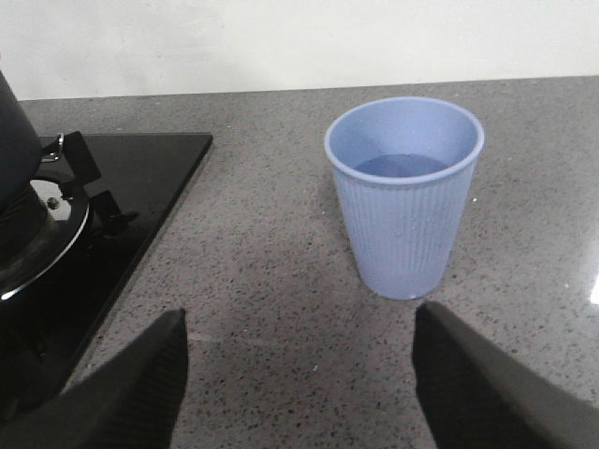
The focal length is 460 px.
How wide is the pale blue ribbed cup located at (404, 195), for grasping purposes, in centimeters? ~7.3 centimeters.
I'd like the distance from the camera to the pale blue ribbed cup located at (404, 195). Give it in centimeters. ~22.1 centimeters.
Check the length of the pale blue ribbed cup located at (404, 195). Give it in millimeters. ~117 millimeters.
